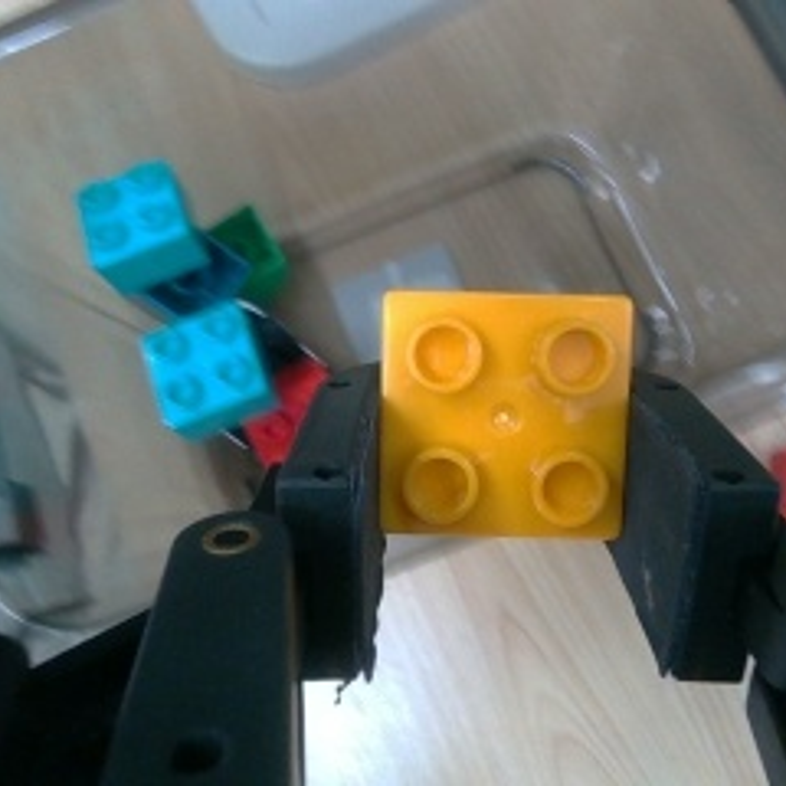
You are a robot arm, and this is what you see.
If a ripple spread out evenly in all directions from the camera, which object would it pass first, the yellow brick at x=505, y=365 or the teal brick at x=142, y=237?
The yellow brick

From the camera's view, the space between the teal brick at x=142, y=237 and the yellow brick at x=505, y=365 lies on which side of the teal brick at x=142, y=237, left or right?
Right

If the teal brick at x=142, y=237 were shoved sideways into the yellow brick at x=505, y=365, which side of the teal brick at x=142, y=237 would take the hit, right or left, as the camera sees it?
Right

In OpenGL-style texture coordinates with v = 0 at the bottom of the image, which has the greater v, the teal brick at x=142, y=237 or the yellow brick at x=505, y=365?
The teal brick

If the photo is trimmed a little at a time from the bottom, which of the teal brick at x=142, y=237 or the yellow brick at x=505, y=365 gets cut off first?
The yellow brick

